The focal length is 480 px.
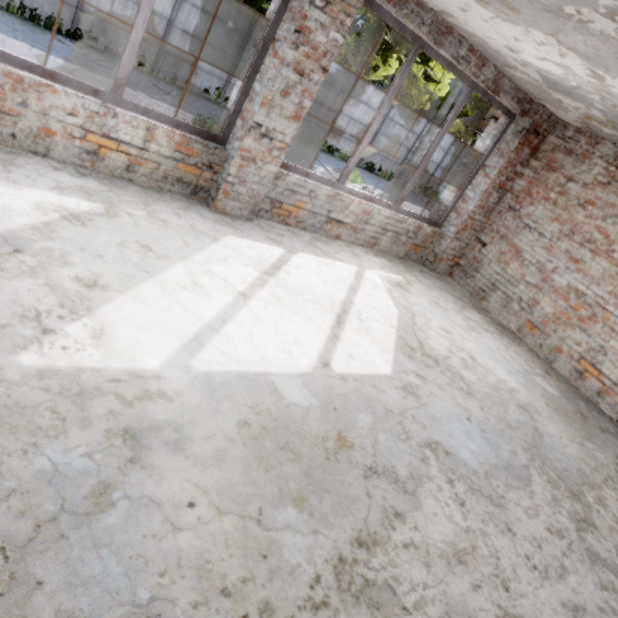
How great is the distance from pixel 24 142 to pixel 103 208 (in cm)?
102

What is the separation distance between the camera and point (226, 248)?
505cm

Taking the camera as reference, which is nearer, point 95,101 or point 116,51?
point 95,101

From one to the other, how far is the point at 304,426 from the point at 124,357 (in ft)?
4.10

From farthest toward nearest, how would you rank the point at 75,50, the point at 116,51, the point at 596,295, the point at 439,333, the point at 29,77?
the point at 116,51, the point at 75,50, the point at 596,295, the point at 439,333, the point at 29,77

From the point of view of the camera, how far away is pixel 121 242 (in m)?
4.08

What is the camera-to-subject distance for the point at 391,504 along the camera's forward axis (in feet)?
10.1

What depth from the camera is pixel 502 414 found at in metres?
5.08

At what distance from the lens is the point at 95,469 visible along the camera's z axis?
228 cm

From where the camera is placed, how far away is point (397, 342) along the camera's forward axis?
5264 mm

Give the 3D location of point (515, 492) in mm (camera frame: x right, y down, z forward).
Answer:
(1670, 1475, 3932)

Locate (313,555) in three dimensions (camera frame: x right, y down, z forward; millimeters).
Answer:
(26, 1244, 2494)

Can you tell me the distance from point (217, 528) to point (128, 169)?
4069mm

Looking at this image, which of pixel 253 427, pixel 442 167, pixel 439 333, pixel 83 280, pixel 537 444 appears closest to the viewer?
pixel 253 427

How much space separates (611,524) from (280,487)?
3.34 m

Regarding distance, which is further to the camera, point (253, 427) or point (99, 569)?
point (253, 427)

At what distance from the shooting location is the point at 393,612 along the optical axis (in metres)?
2.45

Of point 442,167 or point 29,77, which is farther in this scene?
point 442,167

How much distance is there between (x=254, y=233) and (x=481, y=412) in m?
3.24

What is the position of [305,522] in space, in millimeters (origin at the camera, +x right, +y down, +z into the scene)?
(-13, 1143, 2641)

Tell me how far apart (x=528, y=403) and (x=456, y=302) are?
7.92 ft

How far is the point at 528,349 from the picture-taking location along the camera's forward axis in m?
7.61

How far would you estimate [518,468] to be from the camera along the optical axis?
4284mm
